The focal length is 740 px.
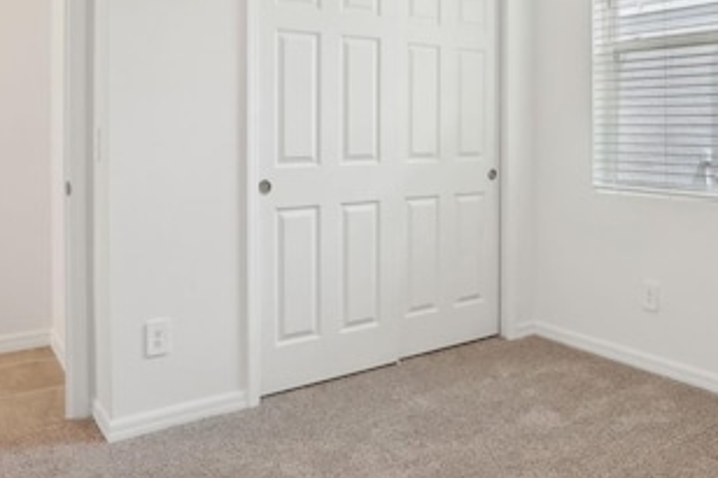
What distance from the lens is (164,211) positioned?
287 cm

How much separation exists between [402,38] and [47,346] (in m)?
2.43

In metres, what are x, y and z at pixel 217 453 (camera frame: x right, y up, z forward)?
(-0.46, -0.71, 2.72)

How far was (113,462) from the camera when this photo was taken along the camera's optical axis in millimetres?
2694

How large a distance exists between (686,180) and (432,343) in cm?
145

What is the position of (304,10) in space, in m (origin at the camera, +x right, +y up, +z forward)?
(-0.23, 0.97, 3.10)

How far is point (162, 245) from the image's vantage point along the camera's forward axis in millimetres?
2885

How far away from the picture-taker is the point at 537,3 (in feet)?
12.2

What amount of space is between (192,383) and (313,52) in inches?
55.4

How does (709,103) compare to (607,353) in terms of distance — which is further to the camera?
(607,353)

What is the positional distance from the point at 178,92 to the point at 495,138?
169cm

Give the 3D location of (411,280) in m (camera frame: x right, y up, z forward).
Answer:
(0.26, -0.19, 3.63)

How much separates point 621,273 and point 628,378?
19.1 inches

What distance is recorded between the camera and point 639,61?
10.6 ft

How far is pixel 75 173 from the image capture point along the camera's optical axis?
9.89ft

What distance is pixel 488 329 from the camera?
3939 millimetres

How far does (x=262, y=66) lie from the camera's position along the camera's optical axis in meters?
3.04

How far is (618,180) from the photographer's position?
3.41 metres

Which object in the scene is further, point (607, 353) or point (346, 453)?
point (607, 353)

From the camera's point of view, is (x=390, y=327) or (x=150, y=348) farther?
(x=390, y=327)

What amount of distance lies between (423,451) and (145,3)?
6.14 ft
